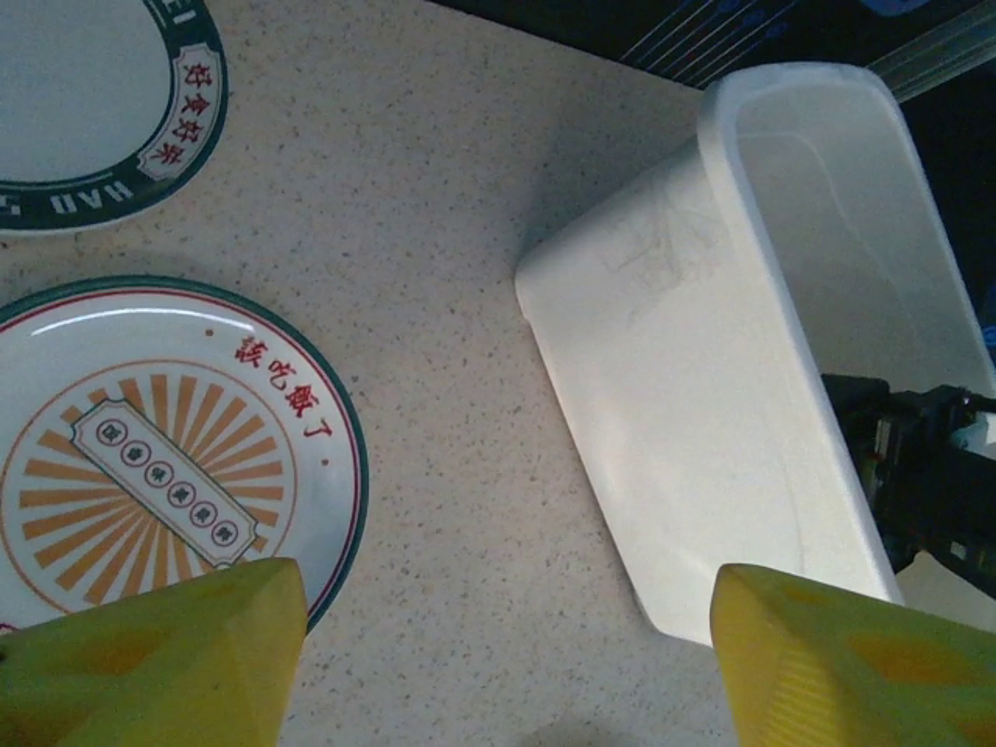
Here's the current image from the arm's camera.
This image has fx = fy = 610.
Query: Please report the distance between the fingertips and the bin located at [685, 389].
1. 29.7 inches 2. 9.2 inches 3. 16.5 inches 4. 53.4 inches
Result: 2
Query: So is the sunburst plate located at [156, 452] left of the fingers, or right of them?
1. right 2. left
Result: 2
Query: Depth estimate for the sunburst plate, please.
1. 16.4 inches 2. 10.2 inches
Result: 2
